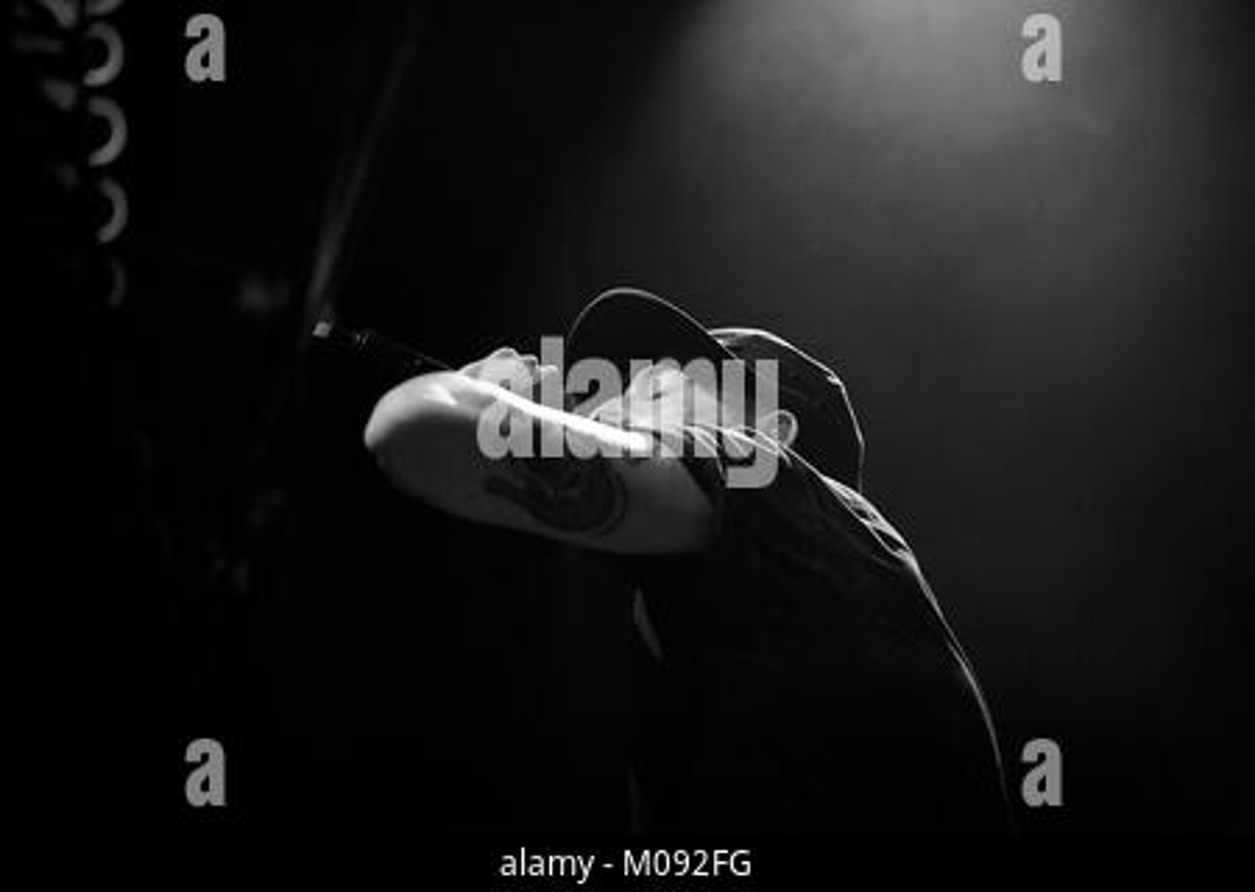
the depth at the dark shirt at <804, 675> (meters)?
1.052m
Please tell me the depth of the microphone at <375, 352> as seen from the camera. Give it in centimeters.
106.9cm
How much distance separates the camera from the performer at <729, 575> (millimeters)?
1020mm
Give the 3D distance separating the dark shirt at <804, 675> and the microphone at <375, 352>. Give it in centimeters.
45.9cm
